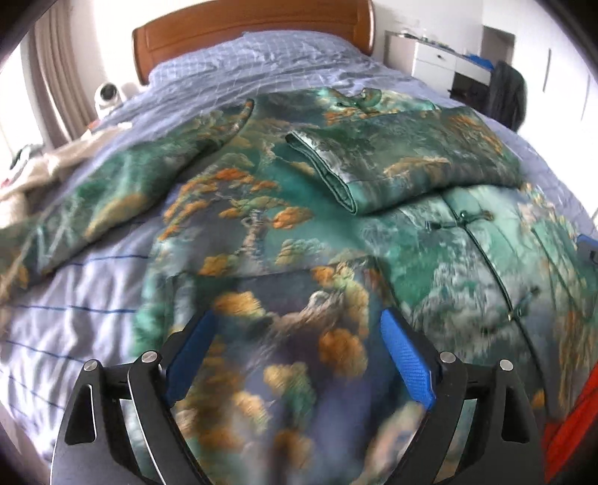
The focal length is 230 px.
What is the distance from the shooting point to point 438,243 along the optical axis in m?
0.15

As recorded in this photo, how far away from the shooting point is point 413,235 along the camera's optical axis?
0.15 metres

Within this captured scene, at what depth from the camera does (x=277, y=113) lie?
286 millimetres

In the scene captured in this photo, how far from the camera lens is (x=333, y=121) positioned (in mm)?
283

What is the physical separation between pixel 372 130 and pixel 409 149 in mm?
56

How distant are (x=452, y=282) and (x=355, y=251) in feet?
0.24

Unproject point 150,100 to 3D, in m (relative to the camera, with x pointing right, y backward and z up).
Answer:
(-0.538, -0.579, 0.532)

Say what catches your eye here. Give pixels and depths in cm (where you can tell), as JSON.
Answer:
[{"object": "cream blanket", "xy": [33, 175]}, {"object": "large green padded jacket", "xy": [269, 231], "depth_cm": 16.0}]

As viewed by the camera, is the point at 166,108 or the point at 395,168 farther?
the point at 166,108

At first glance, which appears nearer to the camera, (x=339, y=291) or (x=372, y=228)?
(x=339, y=291)

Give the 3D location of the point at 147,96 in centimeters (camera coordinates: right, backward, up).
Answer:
(-64.1, -66.3, 64.1)

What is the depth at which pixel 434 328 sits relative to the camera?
110mm

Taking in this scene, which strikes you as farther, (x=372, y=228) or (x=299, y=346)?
(x=372, y=228)

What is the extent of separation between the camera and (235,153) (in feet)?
0.72

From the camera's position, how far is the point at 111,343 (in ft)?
0.39

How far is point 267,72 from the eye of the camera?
2.207 feet

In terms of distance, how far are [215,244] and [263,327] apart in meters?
0.07
